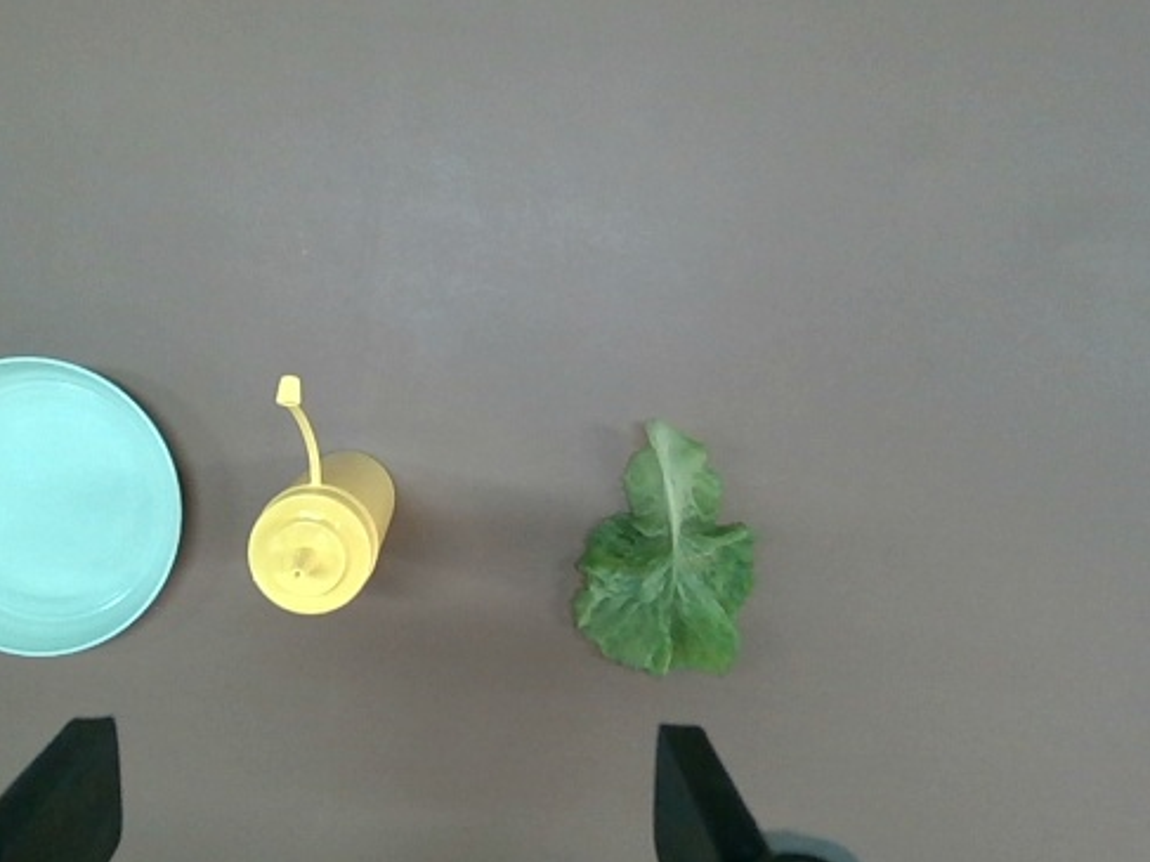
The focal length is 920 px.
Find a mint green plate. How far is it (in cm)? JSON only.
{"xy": [34, 506], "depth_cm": 61.2}
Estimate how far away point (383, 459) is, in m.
0.612
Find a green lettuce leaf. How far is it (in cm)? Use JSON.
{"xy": [669, 575], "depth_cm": 59.3}
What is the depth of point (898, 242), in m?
0.592
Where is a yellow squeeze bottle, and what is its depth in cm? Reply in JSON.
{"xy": [317, 539], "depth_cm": 44.5}
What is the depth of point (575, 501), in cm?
61.2
